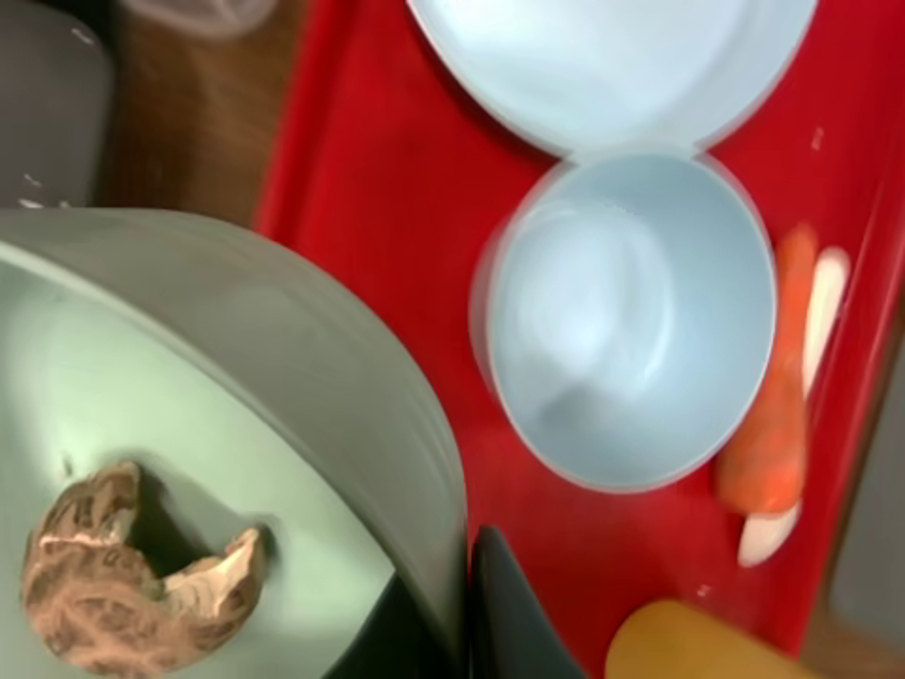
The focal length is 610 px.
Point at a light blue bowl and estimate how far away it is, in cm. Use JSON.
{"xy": [628, 298], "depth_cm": 26.3}
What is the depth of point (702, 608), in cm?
30.1
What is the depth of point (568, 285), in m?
0.251
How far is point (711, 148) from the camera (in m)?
0.271
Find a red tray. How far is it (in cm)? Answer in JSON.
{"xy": [402, 176], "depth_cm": 22.3}
